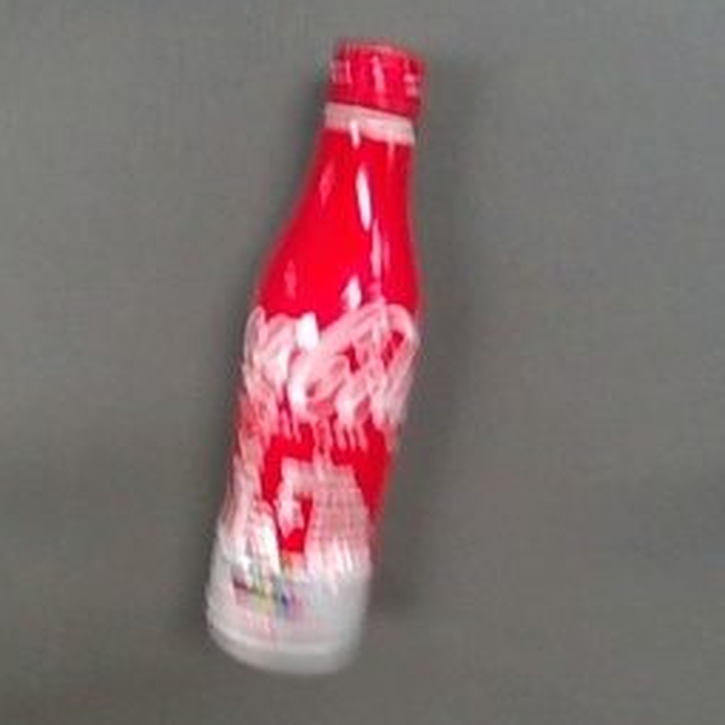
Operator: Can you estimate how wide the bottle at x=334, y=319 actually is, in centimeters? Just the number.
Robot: 5.2
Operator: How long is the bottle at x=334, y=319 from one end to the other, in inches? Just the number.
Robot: 7.5
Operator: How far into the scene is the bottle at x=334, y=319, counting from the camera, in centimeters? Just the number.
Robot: 31.9
